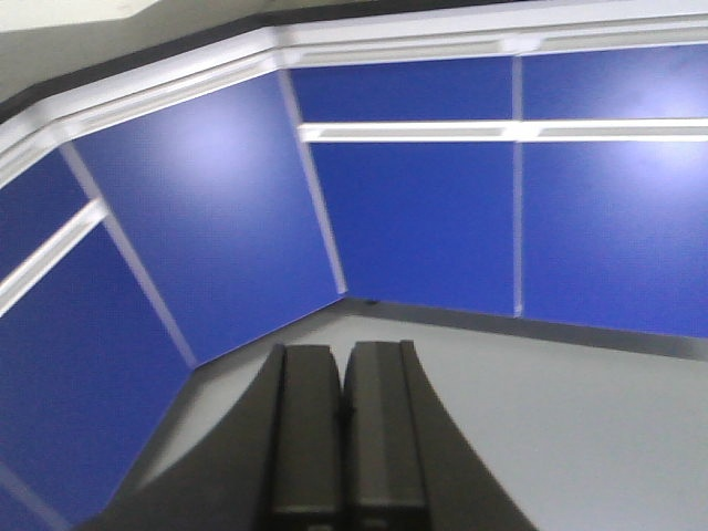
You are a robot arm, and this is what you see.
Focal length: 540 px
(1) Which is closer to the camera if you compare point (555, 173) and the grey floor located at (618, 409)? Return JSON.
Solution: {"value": "point (555, 173)"}
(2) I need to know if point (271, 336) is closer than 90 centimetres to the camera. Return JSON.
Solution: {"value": false}
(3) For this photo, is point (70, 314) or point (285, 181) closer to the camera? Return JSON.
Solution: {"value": "point (70, 314)"}
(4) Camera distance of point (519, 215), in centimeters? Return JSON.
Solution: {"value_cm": 98.2}
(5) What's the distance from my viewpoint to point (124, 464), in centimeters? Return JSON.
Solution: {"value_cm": 104.4}
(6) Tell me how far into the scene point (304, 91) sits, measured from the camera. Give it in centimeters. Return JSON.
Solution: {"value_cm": 96.7}
